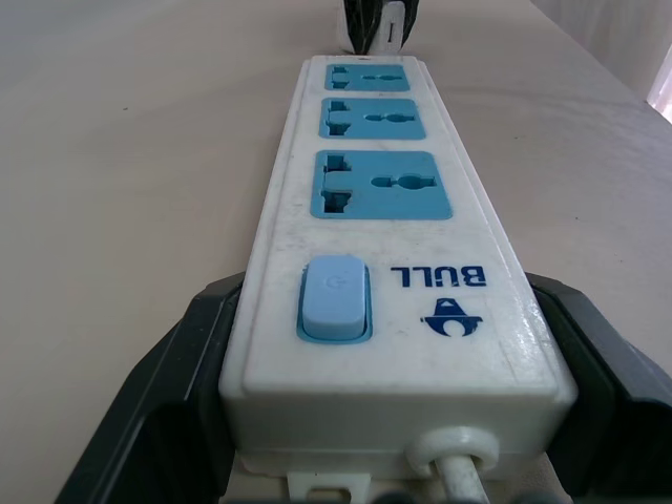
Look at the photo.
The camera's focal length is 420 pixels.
### In this image, is the blue switch at (336, 298) narrower than 3.1 centimeters?
A) Yes B) No
A

### Guess how far the blue switch at (336, 298) is from the lens.
A) 7 centimeters B) 16 centimeters
A

